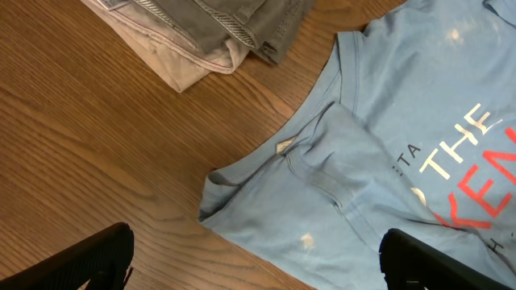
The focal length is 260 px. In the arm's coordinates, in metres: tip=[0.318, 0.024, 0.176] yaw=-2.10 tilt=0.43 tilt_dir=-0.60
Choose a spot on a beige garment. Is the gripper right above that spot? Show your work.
Beige garment: at (169, 53)
Spot straight below the gripper: (252, 172)
Gap right in the picture ≈ -0.081 m
Gap up in the picture ≈ 0.116 m
Picture right, in the arm's axes = (cos(yaw), sin(yaw)) = (cos(-2.10), sin(-2.10)) = (-0.505, -0.863)
Picture up, in the arm's axes = (-sin(yaw), cos(yaw)) = (0.863, -0.505)
Move = gap right * picture right + gap up * picture up = -0.081 * (-0.505, -0.863) + 0.116 * (0.863, -0.505) = (0.141, 0.011) m
Target = tip + move = (0.318, 0.024) + (0.141, 0.011) = (0.459, 0.035) m
Length of the move = sqrt(0.141^2 + 0.011^2) = 0.141 m
Lined up (within 0.02 m)? 0.141 >= 0.02, so no
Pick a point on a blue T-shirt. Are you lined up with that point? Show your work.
Blue T-shirt: at (397, 159)
Spot straight below the gripper: (252, 172)
Gap right in the picture ≈ 0.154 m
Gap up in the picture ≈ 0.015 m
Picture right, in the arm's axes = (cos(yaw), sin(yaw)) = (cos(-2.10), sin(-2.10)) = (-0.505, -0.863)
Picture up, in the arm's axes = (-sin(yaw), cos(yaw)) = (0.863, -0.505)
Move = gap right * picture right + gap up * picture up = 0.154 * (-0.505, -0.863) + 0.015 * (0.863, -0.505) = (-0.065, -0.140) m
Target = tip + move = (0.318, 0.024) + (-0.065, -0.140) = (0.253, -0.116) m
Length of the move = sqrt((-0.065)^2 + (-0.140)^2) = 0.154 m
Lined up (within 0.02 m)? 0.154 >= 0.02, so no
